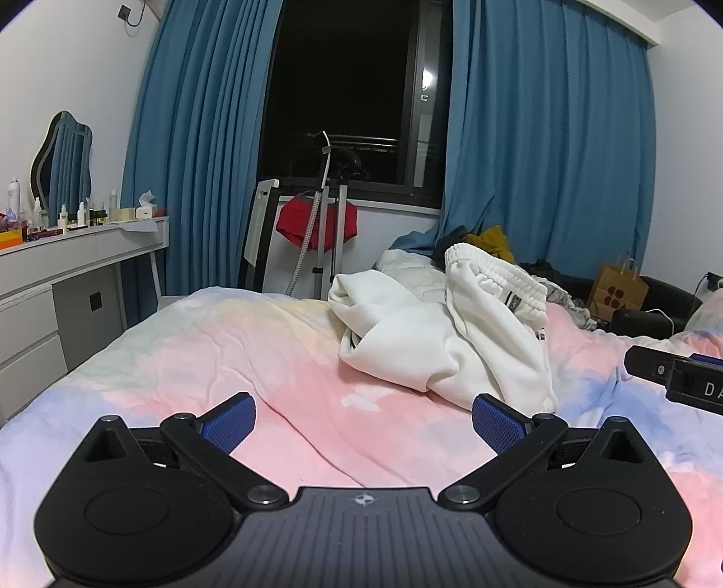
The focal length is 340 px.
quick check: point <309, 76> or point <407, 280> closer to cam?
Point <407, 280>
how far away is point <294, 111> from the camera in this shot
Approx. 1.68 metres
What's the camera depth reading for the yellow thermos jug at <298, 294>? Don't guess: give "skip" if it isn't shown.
skip
